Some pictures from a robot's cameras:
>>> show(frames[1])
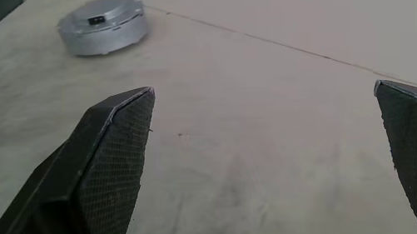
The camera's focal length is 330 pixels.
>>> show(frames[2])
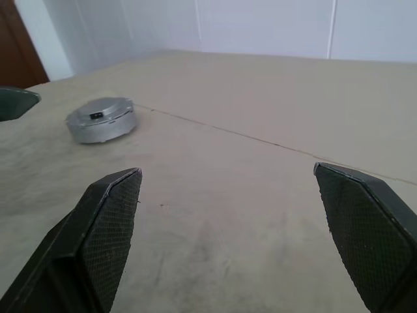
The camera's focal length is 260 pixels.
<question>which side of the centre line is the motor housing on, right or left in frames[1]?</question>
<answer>left</answer>
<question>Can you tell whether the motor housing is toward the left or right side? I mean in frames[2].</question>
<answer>left</answer>
